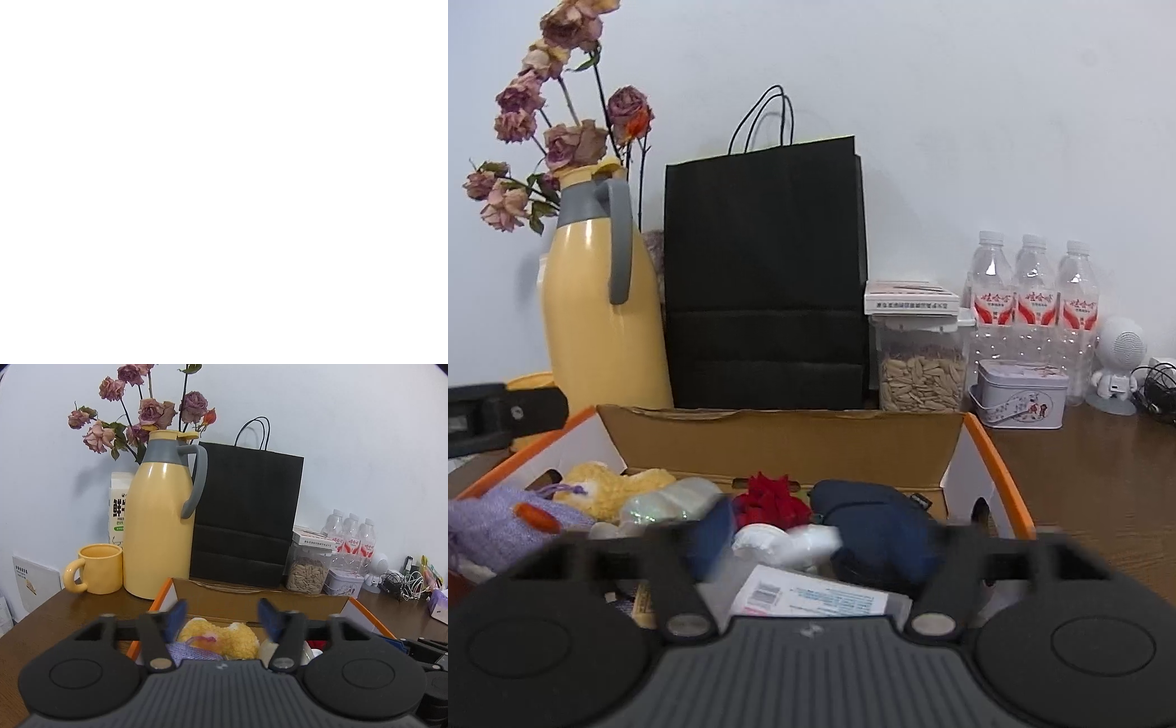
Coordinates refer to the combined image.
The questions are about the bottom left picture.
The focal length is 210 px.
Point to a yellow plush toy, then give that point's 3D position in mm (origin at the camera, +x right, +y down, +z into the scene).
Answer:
[224, 637], at (1, 98, 224)

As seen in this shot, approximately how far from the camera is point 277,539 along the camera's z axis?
0.480 m

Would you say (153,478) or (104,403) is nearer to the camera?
(153,478)

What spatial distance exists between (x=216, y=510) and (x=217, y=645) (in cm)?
33.3

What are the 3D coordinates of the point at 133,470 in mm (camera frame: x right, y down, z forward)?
(-272, -245, 560)

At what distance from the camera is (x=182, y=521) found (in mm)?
354

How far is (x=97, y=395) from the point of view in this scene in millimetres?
481

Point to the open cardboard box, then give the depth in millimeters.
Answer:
(252,602), 331 millimeters

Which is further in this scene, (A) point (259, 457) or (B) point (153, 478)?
(A) point (259, 457)

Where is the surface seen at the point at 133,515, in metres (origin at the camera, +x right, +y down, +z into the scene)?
(-0.156, -0.062, 0.338)

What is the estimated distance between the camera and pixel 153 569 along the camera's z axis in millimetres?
356

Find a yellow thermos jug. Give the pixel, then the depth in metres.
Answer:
[158,526], 0.339 metres

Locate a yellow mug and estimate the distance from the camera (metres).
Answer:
[98,568], 0.335 metres

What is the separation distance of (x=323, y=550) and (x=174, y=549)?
33.1cm

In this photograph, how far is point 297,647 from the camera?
70 mm

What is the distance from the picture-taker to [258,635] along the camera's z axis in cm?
31.6

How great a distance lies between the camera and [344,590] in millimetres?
481

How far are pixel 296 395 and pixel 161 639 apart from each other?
68.4cm

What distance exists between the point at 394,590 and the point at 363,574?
15.3cm

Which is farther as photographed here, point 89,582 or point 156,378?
point 156,378

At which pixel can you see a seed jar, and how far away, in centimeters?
(308,571), 48.3 centimeters

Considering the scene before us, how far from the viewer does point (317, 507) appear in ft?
1.862

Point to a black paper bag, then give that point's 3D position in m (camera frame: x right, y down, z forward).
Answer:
(246, 515), at (0.055, -0.082, 0.476)
